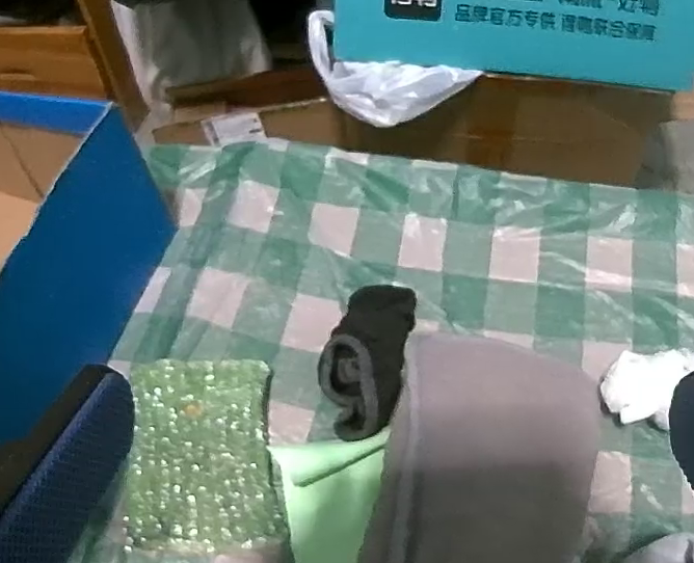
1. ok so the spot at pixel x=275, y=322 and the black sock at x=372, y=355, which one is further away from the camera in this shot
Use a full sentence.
Of the pair the spot at pixel x=275, y=322 and the black sock at x=372, y=355, the one farther out is the spot at pixel x=275, y=322.
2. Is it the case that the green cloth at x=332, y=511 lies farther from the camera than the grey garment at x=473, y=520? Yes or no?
Yes
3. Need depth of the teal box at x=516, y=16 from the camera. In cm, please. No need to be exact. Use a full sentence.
Seen from the camera, the teal box at x=516, y=16 lies at a depth of 52 cm.
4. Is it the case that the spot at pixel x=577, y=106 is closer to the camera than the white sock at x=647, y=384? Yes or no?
No
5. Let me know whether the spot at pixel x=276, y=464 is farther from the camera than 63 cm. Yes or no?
No
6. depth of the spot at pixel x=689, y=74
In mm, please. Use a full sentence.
Relative to the camera, the spot at pixel x=689, y=74 sits at a depth of 513 mm.
